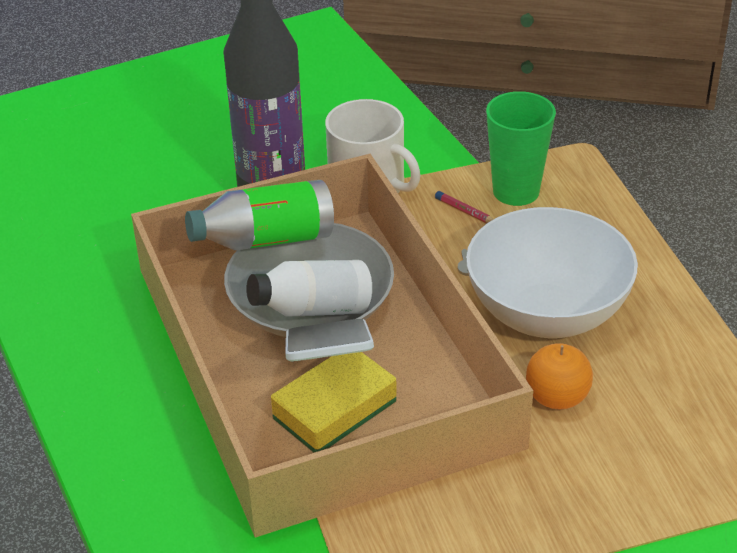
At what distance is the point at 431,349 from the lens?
53.98 inches

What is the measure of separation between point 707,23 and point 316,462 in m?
1.938

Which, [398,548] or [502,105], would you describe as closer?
[398,548]

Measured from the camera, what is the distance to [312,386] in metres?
1.293

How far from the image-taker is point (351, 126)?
62.09 inches

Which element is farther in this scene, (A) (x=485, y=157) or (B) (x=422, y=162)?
(A) (x=485, y=157)

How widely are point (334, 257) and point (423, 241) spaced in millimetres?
114

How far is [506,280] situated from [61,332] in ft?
1.476

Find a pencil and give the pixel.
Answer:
[463, 206]

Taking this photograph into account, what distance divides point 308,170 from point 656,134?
170.2cm

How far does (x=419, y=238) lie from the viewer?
1393 mm

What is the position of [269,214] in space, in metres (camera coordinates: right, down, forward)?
(-0.096, -0.060, 1.379)

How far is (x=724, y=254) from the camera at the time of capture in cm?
271.8

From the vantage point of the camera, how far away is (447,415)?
3.957 ft

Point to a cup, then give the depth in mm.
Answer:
[519, 146], 1480 mm

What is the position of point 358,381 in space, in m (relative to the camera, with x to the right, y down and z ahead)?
(-0.010, 0.096, 1.297)

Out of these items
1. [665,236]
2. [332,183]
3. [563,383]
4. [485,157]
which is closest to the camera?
[563,383]

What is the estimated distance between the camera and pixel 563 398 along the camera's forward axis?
4.199ft

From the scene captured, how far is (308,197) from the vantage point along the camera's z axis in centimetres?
139.6
